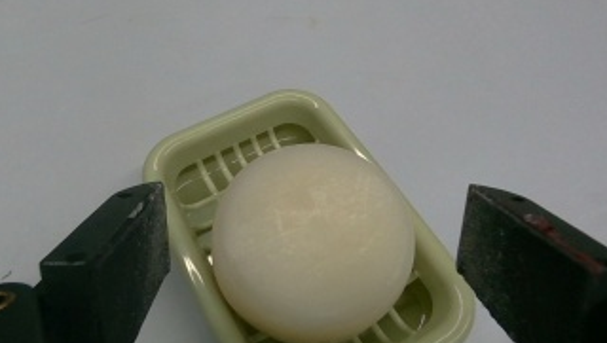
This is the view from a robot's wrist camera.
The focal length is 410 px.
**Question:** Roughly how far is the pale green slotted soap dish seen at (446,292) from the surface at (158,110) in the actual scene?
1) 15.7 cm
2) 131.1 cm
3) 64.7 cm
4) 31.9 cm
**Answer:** 1

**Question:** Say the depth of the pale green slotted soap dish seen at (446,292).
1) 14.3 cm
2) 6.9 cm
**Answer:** 1

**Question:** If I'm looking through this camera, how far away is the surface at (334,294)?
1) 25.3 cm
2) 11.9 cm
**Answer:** 2

